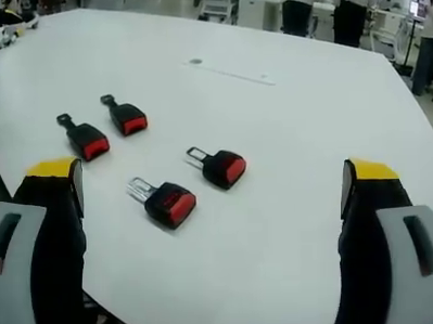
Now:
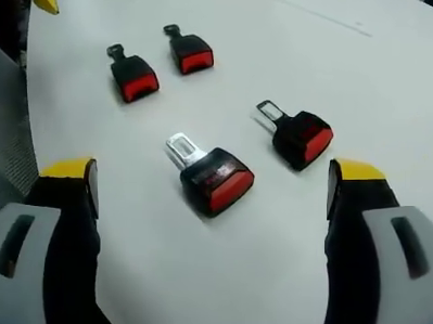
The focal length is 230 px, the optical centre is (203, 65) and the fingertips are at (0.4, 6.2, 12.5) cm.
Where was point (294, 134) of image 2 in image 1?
[217, 167]
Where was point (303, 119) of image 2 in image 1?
[222, 156]
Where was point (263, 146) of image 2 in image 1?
[196, 178]
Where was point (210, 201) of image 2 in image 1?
[171, 215]
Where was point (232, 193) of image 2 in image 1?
[185, 209]
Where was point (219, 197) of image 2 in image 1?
[176, 213]
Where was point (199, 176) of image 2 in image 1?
[158, 201]
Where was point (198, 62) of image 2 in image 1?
[136, 125]
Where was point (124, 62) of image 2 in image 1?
[76, 129]
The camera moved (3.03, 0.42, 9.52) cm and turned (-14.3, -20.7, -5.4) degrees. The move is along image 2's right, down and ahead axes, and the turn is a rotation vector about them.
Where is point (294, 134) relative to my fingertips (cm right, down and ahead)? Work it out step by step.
Same point in image 1: (217, 167)
Lens distortion: too large to triangulate
Depth ≈ 19.9 cm
Right of the camera ≈ 8.7 cm
Down from the camera ≈ 6.6 cm
From the fingertips = (right, down, depth) − fingertips = (8.7, 6.6, 19.9) − (0.4, 6.2, 12.5) = (8.3, 0.4, 7.4) cm
Would the fingertips close on that exact spot? no
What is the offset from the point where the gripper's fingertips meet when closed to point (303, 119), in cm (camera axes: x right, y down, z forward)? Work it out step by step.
Same point in image 1: (222, 156)
Lens distortion: too large to triangulate
Depth ≈ 21.2 cm
Right of the camera ≈ 10.1 cm
Down from the camera ≈ 5.5 cm
From the fingertips = (right, down, depth) − fingertips = (10.1, 5.5, 21.2) − (0.4, 6.2, 12.5) = (9.7, -0.7, 8.7) cm
Would the fingertips close on that exact spot? no
